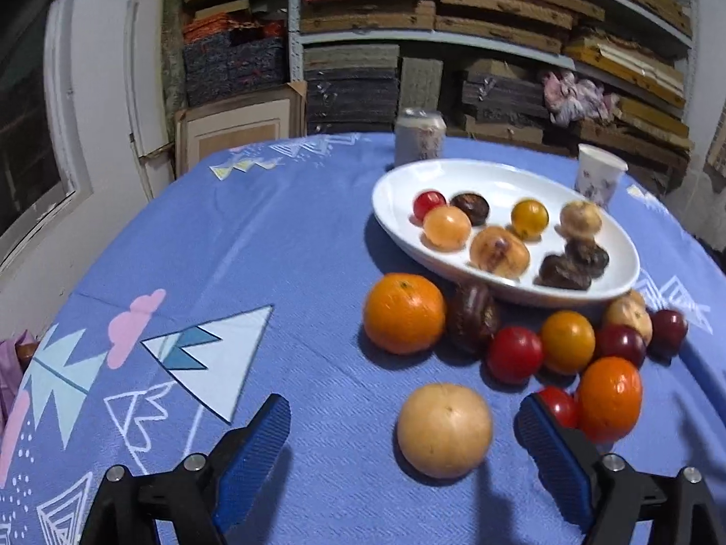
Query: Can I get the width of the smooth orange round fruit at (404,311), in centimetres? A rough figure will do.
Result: Something like 4cm.
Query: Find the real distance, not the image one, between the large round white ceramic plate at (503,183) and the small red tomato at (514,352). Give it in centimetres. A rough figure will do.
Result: The distance is about 27cm.
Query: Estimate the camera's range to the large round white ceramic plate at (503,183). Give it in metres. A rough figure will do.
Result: Roughly 0.35m from the viewpoint.
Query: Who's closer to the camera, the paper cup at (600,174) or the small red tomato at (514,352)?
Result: The closer one is the small red tomato.
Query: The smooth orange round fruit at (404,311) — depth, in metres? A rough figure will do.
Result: Close to 0.16m.
